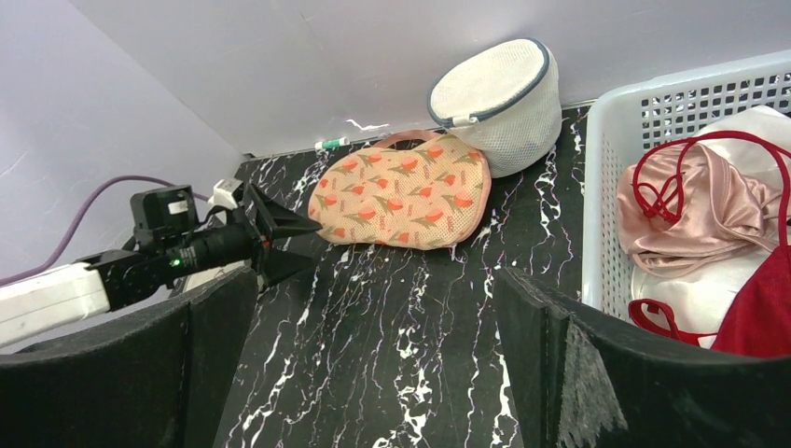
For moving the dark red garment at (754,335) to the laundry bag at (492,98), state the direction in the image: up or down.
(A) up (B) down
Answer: A
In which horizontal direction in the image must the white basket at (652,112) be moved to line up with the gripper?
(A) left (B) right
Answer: A
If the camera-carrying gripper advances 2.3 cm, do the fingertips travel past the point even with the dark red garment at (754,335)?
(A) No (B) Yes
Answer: A
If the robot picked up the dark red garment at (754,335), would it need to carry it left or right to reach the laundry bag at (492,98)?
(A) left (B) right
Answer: A
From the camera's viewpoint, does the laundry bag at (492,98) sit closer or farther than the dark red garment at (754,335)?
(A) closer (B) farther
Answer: B
